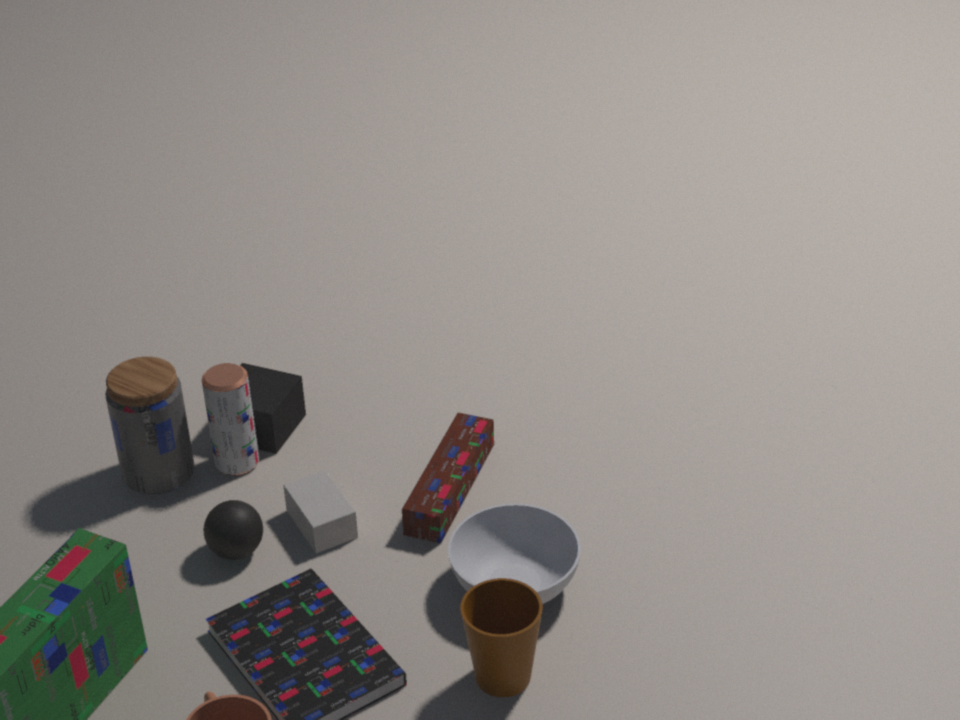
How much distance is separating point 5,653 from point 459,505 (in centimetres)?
56.7

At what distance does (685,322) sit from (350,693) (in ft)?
2.540

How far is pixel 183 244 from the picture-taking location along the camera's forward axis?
2.376 m

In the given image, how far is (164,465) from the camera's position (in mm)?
1906

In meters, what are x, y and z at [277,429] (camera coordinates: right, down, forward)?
(-0.244, 0.084, 1.975)

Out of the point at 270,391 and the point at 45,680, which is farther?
the point at 270,391

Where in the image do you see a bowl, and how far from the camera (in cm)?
[516, 548], 182.8 cm

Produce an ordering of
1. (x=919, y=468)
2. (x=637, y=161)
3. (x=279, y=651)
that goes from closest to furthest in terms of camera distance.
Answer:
(x=279, y=651) → (x=919, y=468) → (x=637, y=161)

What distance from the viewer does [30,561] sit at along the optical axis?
1.847m

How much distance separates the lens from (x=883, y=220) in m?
2.379

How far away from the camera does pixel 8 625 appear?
155.4 centimetres

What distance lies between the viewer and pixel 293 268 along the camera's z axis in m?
2.317

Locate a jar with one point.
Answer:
[149,425]

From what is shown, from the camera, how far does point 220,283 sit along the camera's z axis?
90.20 inches

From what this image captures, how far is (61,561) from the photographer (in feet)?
5.324

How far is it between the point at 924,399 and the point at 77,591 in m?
1.061

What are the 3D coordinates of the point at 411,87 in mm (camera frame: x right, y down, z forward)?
(-115, -458, 2754)

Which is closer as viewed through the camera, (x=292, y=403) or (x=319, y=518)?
(x=319, y=518)

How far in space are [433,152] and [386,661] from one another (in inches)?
43.03
